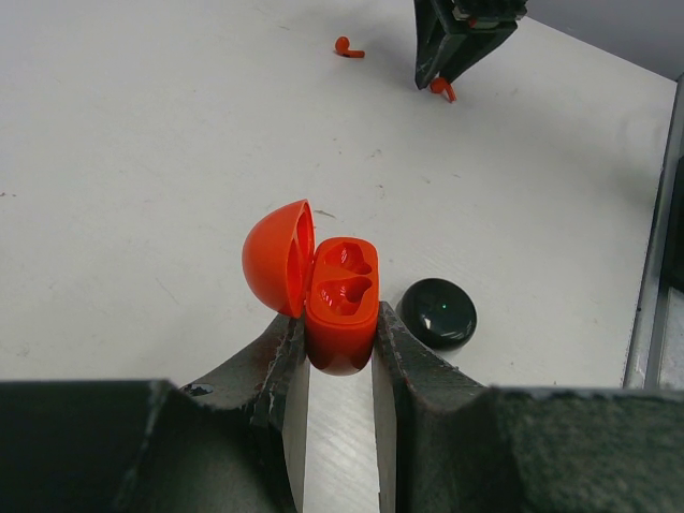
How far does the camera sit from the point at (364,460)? Roughly 22.0 centimetres
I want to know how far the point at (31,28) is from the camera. Roughly 38.4 centimetres
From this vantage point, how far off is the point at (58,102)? Roughly 33.6 centimetres
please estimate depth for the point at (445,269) Roughly 30.3 centimetres
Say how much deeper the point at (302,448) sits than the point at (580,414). Roughly 8.4 centimetres
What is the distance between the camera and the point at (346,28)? Roughly 47.9 centimetres
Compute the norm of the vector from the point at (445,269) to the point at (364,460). Roughly 14.3 centimetres
